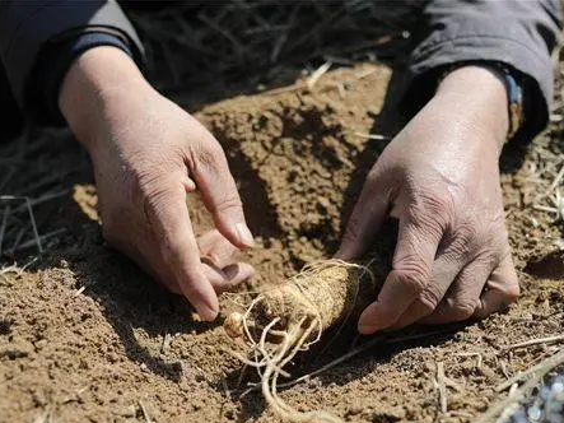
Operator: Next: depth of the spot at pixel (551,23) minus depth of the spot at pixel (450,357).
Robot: 5.4 inches
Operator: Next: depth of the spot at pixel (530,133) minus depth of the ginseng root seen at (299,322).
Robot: 4.4 inches
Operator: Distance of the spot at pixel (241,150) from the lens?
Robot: 29.7 inches
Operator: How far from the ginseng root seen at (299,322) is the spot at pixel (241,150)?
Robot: 5.9 inches
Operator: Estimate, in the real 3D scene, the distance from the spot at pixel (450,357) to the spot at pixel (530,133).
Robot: 7.4 inches
